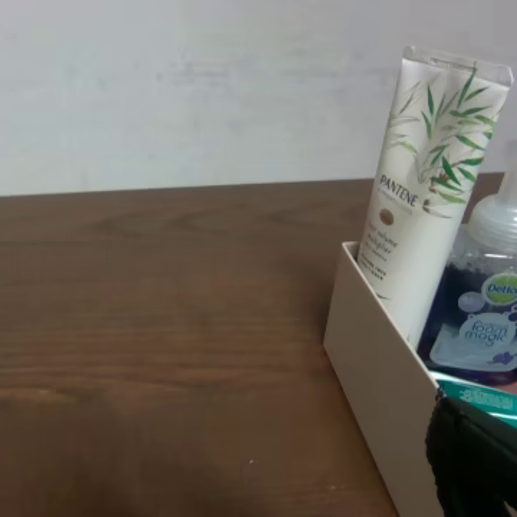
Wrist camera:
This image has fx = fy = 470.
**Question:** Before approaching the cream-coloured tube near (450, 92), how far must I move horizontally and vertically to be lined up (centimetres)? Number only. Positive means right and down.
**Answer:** [12.1, -4.6]

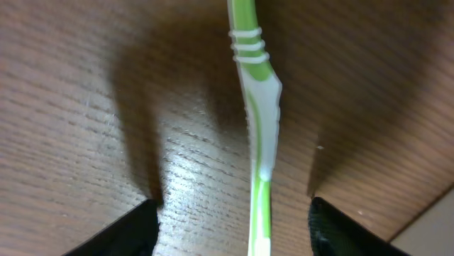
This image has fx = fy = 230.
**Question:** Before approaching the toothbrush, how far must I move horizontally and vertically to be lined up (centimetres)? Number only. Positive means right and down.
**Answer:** [1.2, -5.2]

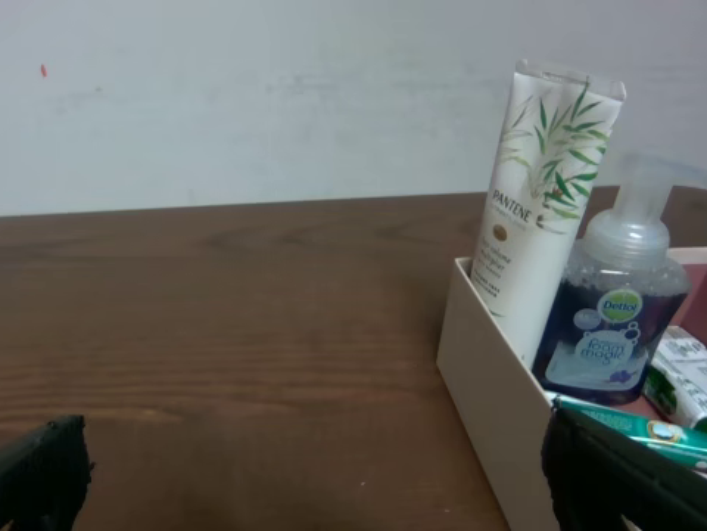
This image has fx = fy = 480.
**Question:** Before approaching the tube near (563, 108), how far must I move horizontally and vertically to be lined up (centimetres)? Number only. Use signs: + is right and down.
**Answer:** [12.1, -4.1]

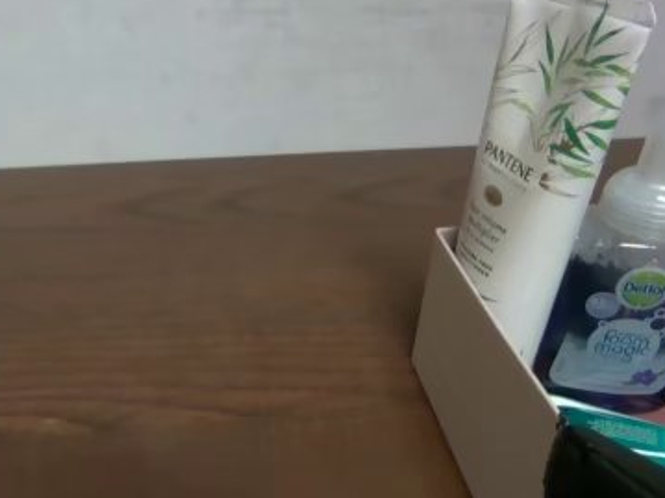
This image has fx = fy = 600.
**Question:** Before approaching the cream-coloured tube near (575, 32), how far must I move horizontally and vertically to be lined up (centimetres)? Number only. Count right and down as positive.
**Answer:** [12.1, -4.6]

